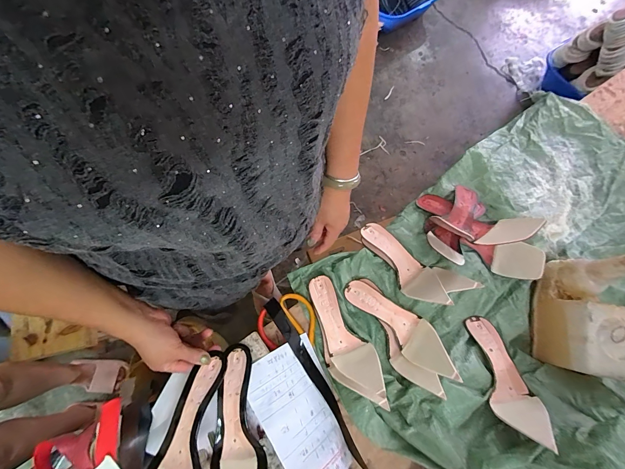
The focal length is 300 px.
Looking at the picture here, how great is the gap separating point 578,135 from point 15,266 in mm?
1088

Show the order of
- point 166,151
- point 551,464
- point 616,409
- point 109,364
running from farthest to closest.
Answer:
1. point 109,364
2. point 616,409
3. point 551,464
4. point 166,151

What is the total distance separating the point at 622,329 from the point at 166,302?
0.72m

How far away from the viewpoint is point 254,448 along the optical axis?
1.484 feet

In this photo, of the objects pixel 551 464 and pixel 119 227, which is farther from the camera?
pixel 551 464

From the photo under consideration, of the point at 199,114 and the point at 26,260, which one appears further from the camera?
the point at 26,260

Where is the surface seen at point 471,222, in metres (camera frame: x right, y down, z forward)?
(0.326, -0.024, 0.619)

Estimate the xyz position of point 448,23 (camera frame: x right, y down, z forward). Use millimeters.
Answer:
(821, -1276, 1815)

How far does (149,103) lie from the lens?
0.14m

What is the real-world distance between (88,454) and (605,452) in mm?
686

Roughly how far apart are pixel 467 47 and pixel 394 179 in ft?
3.38

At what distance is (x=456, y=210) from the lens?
2.039 feet

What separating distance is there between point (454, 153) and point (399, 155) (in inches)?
11.26

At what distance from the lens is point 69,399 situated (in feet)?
3.70

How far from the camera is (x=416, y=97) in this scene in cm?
166.3

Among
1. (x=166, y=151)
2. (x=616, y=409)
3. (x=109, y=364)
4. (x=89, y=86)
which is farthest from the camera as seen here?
(x=109, y=364)

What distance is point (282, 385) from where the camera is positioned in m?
0.50

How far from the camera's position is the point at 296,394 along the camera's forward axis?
503 millimetres

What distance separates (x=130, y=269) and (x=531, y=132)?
0.90 metres

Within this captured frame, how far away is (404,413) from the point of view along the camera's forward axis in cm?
50.3

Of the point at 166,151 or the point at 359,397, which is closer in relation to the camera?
the point at 166,151

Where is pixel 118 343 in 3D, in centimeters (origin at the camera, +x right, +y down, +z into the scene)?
(-74.3, 41.8, 116.6)

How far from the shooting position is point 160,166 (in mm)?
158
